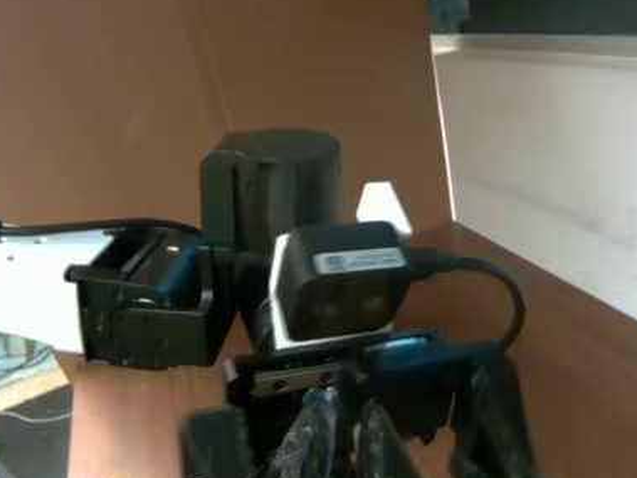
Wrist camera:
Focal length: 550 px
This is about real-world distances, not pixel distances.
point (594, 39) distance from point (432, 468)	608 mm
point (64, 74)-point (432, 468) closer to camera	point (432, 468)
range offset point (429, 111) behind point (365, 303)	860 mm
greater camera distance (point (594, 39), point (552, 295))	point (552, 295)
